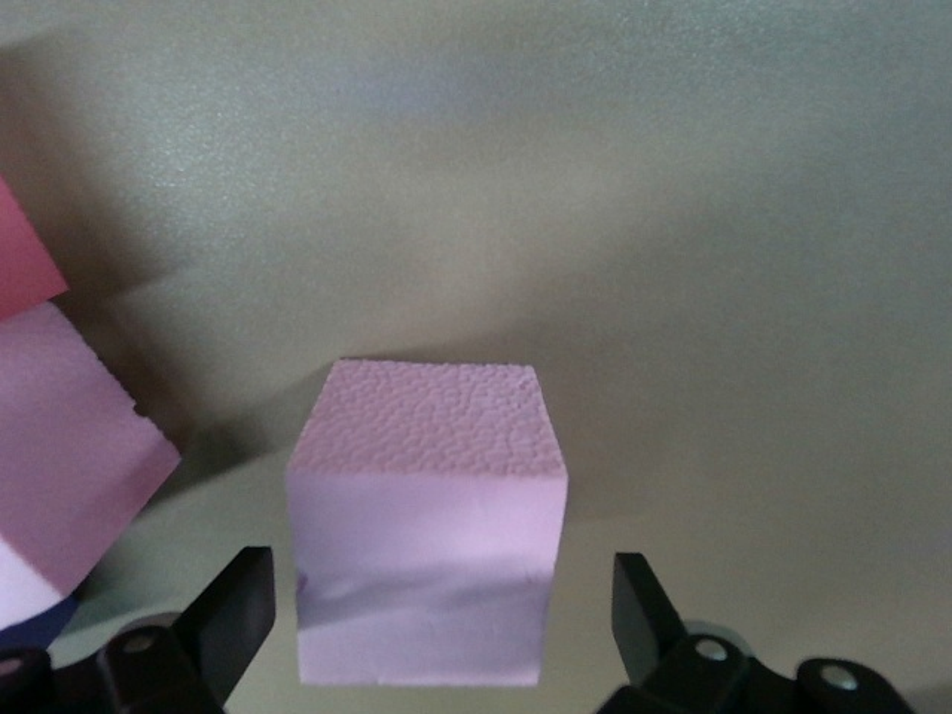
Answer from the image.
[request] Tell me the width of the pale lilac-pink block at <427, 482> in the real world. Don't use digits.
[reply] six centimetres
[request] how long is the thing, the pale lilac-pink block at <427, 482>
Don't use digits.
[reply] eight centimetres
